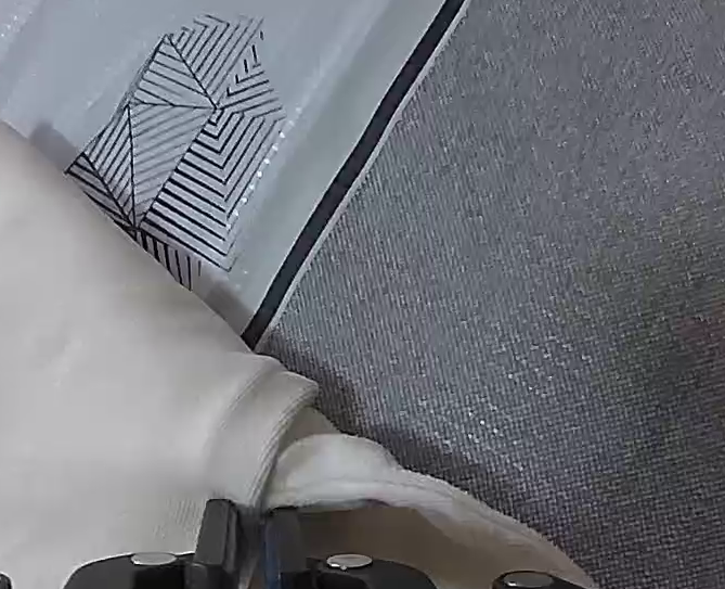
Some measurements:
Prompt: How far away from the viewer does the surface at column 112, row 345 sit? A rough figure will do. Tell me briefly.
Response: Depth: 0.17 m.

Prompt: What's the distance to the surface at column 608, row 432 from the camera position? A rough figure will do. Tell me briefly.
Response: Approximately 0.17 m.

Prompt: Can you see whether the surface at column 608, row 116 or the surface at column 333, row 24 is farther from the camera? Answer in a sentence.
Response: It would be the surface at column 333, row 24.

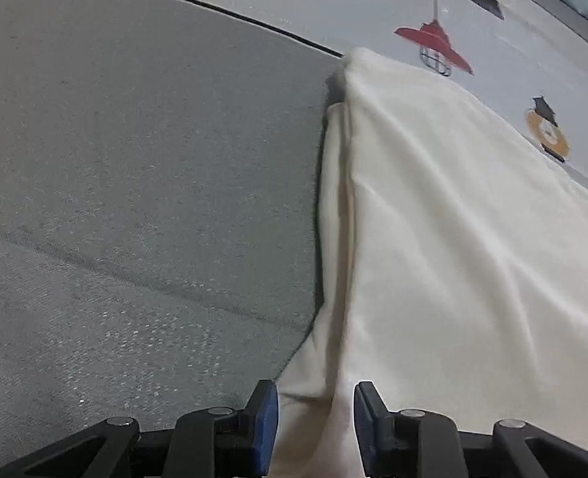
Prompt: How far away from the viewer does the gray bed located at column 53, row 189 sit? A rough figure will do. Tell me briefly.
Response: Depth: 0.22 m.

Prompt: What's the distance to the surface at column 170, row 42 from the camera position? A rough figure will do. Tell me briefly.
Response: Approximately 0.28 m.

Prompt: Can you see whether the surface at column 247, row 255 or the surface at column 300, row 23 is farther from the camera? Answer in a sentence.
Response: It would be the surface at column 300, row 23.

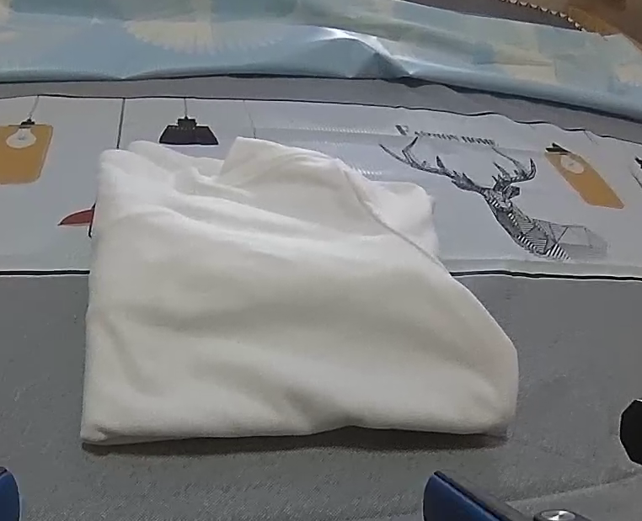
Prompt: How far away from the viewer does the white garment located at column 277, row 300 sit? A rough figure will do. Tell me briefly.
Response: Depth: 0.36 m.

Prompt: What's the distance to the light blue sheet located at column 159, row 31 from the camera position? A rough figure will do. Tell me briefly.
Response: Approximately 0.79 m.

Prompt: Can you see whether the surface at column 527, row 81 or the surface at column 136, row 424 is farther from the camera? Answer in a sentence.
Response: It would be the surface at column 527, row 81.

